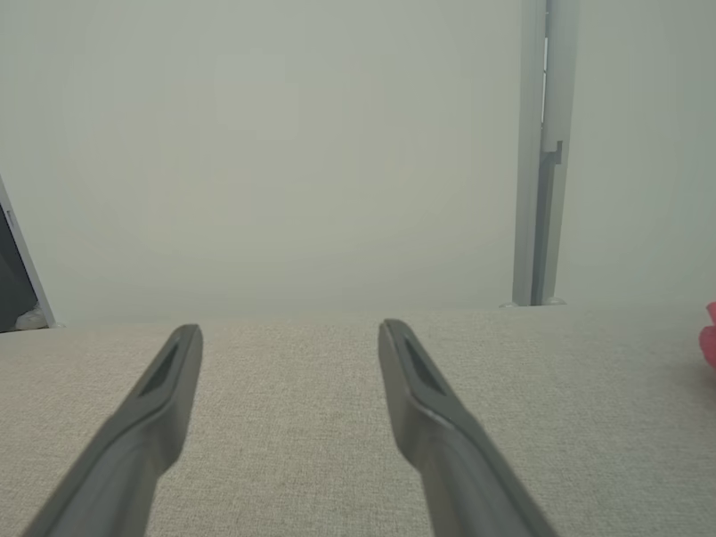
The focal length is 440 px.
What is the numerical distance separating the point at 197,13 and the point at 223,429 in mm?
652

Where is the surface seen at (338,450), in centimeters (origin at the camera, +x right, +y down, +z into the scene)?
(-1.3, 12.2, 28.9)

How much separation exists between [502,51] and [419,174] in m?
0.199

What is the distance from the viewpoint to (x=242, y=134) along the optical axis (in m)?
0.733

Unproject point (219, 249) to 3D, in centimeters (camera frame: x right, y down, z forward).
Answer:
(-26.0, -3.6, 80.4)

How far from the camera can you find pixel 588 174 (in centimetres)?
73.2

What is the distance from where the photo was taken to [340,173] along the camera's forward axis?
0.745m

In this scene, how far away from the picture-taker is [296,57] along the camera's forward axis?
2.273 ft

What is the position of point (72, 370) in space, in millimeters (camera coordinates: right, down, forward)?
(-298, 107, 415)

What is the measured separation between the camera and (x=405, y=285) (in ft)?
2.629

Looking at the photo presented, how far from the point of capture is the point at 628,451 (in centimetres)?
28.5

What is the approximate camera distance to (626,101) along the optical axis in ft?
2.271

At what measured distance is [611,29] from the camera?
2.175 ft

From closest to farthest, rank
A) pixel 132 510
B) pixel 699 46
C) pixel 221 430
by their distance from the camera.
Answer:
pixel 132 510 < pixel 221 430 < pixel 699 46

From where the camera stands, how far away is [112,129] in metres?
0.741

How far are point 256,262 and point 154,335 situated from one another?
33.0cm

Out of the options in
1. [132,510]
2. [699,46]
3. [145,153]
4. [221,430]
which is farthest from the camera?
[145,153]

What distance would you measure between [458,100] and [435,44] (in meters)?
0.084

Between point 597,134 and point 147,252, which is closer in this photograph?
point 597,134

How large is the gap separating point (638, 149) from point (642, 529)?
2.037 feet

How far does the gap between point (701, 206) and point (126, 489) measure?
86.9cm

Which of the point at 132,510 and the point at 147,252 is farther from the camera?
the point at 147,252

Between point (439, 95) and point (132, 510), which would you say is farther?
point (439, 95)
